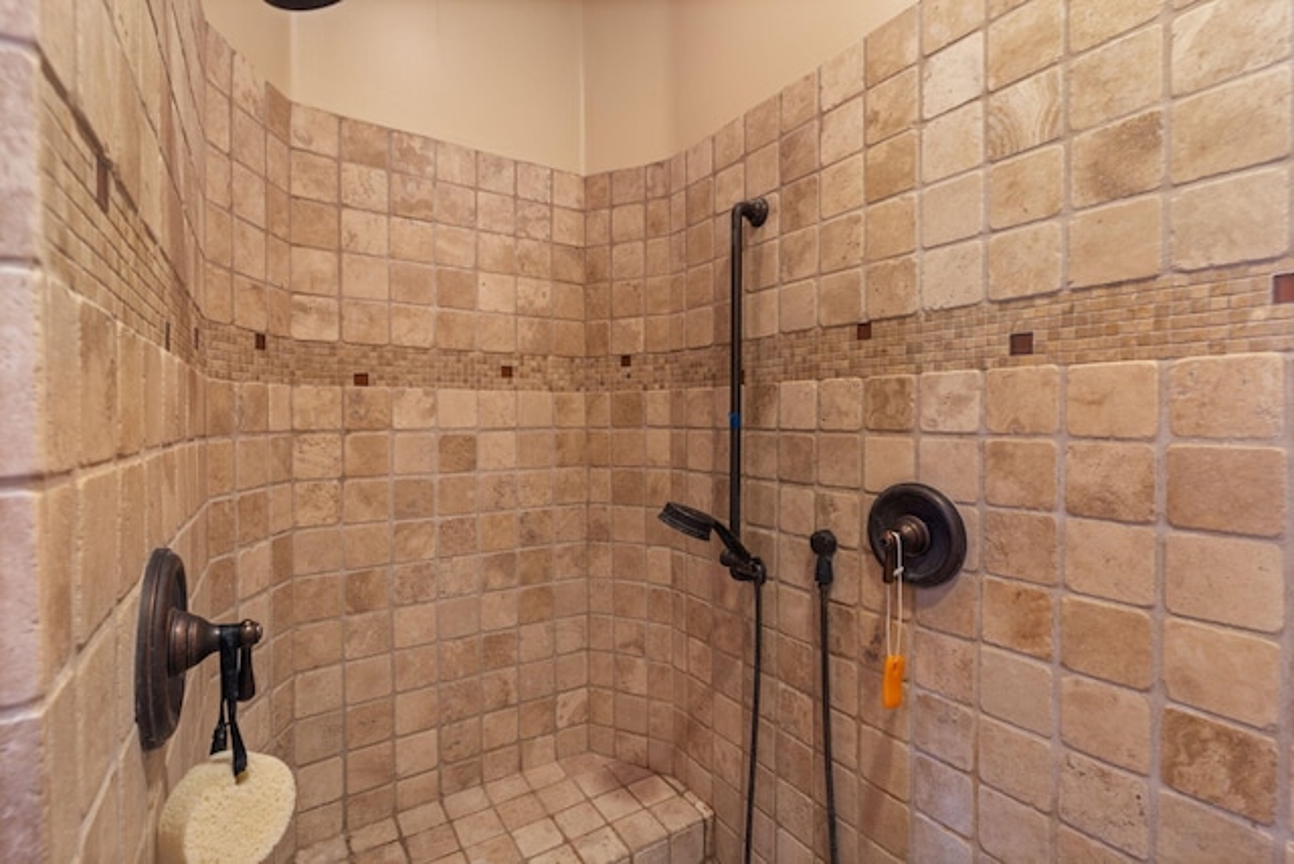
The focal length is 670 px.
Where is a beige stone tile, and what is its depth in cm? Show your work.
Location: (1232, 221)
Edge pixels: (1173, 241), (1286, 201)
Apparent size = √((1286 − 1173)² + (241 − 201)²) = 120 px
True size ≈ 11.8 cm
Distance from the camera = focal length × true size / apparent size = 670 × 11.8 / 120 = 65.9 cm
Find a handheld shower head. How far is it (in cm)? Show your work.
Location: (702, 533)
Edge pixels: (666, 504), (761, 573)
Apparent size = √((761 − 666)² + (573 − 504)²) = 117 px
True size ≈ 19.7 cm
Distance from the camera = focal length × true size / apparent size = 670 × 19.7 / 117 = 112.8 cm
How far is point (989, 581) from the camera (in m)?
0.838
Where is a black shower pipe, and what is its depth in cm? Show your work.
Location: (736, 361)
Edge pixels: (732, 531), (745, 203)
Apparent size = √((745 − 732)² + (531 − 203)²) = 328 px
True size ≈ 54.4 cm
Distance from the camera = focal length × true size / apparent size = 670 × 54.4 / 328 = 111.1 cm
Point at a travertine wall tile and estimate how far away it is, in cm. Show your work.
Location: (1220, 763)
Edge pixels: (1163, 729), (1274, 800)
Apparent size = √((1274 − 1163)² + (800 − 729)²) = 132 px
True size ≈ 13.2 cm
Distance from the camera = focal length × true size / apparent size = 670 × 13.2 / 132 = 67.0 cm
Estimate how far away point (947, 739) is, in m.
0.884
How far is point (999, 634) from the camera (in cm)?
83.1
